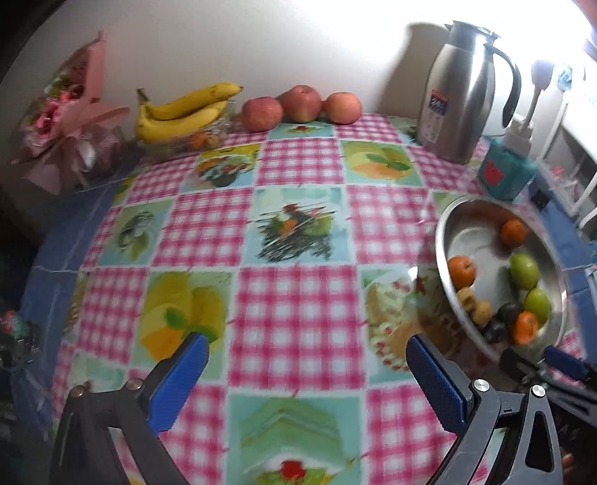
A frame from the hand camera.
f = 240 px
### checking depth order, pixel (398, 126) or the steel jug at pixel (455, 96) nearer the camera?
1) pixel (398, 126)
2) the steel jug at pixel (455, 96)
2

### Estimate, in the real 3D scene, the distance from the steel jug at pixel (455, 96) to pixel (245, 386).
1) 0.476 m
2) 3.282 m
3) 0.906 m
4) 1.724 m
1

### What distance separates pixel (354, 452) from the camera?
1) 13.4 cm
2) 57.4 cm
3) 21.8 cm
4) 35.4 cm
1

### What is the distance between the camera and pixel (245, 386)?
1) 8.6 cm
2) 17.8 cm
2

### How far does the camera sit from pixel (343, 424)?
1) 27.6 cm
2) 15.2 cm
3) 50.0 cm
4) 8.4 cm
2

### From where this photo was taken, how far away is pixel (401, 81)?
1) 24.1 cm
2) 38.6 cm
2

